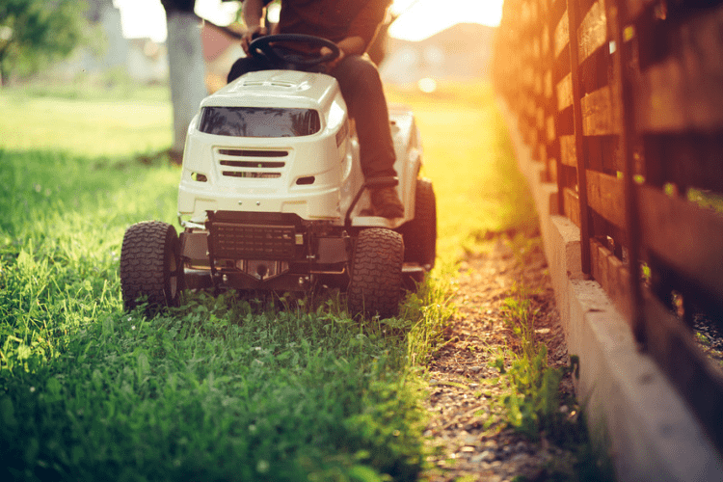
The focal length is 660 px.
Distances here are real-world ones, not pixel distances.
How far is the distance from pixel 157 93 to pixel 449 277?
3523 centimetres

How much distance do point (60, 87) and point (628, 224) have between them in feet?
137

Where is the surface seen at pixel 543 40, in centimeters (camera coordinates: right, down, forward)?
(134, -149, 486)

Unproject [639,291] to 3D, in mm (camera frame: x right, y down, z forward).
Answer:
(786, 143, 1857)

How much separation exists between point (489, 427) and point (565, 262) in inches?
40.1

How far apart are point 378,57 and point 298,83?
1699 millimetres

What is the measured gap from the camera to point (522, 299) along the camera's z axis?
12.2 feet

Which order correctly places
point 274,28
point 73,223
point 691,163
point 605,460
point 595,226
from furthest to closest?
point 73,223 → point 274,28 → point 595,226 → point 605,460 → point 691,163

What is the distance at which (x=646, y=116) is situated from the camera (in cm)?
170

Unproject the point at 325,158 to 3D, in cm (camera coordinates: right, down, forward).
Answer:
(-16, -37, 295)

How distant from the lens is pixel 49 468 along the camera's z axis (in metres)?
1.94

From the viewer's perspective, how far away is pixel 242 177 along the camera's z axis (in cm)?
294

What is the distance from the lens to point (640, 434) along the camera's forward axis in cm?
159

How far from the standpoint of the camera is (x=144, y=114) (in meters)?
20.9

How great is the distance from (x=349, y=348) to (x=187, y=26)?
6620mm

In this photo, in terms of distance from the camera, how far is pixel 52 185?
6.53 m

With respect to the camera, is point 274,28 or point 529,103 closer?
point 274,28

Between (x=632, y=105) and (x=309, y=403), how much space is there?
135cm

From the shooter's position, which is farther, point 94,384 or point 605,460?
point 94,384

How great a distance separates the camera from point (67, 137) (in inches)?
487

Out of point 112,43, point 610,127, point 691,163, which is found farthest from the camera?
point 112,43

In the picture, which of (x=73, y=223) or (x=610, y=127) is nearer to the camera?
(x=610, y=127)

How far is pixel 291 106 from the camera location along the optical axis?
2.92 meters
